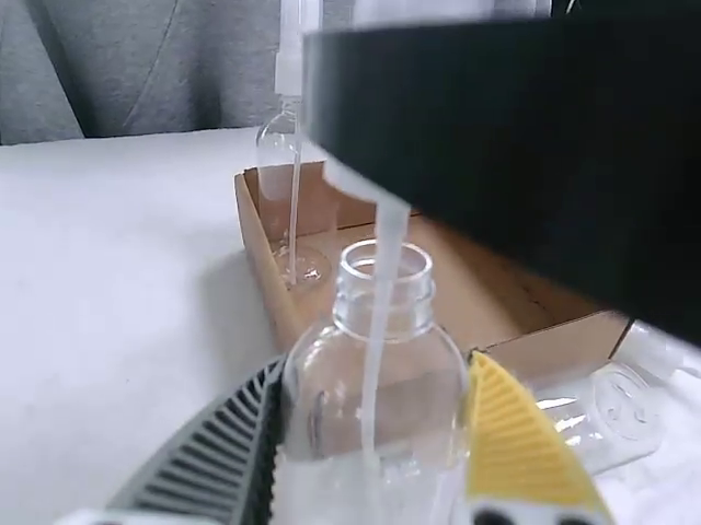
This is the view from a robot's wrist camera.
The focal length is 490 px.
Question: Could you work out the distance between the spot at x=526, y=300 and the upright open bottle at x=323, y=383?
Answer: 23.0 centimeters

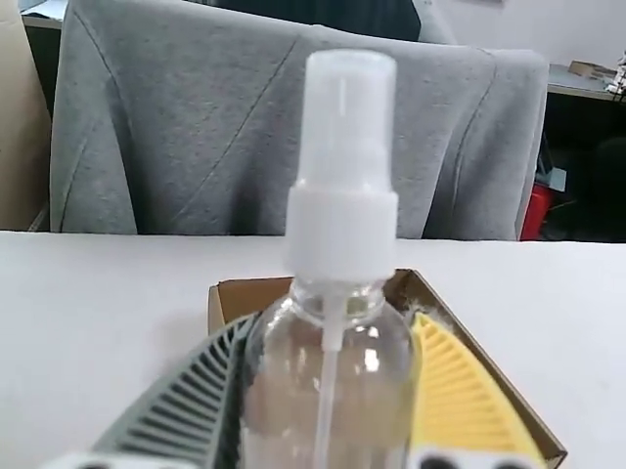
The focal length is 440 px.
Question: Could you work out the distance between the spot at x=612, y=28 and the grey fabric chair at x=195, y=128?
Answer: 263.7 centimeters

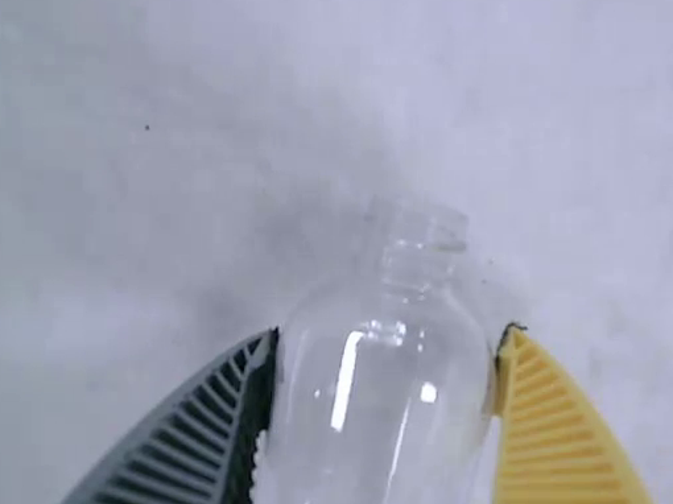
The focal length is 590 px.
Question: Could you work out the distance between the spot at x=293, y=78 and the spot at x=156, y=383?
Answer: 7.5 centimeters

